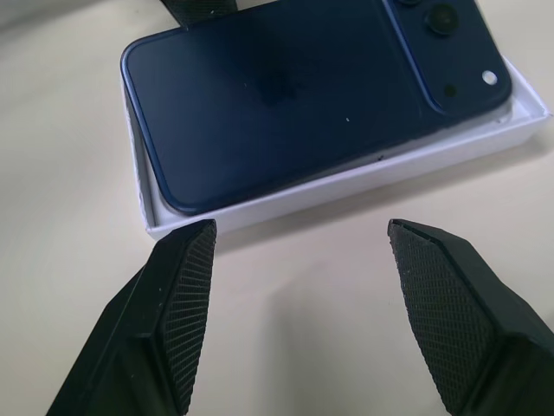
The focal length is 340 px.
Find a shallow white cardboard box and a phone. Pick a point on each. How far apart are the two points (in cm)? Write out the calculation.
Shallow white cardboard box: pixel (489, 134), depth ~ 14.2 cm
Phone: pixel (379, 58), depth ~ 15.2 cm
Difference in the image plane ~ 5.6 cm
Depth difference = 15.2 - 14.2 = 1.0 cm
Straight-line distance = sqrt(difference in the image plane**2 + depth difference**2) = sqrt(5.6**2 + 1.0**2) = 5.7 cm
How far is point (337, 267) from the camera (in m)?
0.133
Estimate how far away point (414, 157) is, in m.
0.142
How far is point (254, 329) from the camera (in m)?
0.125
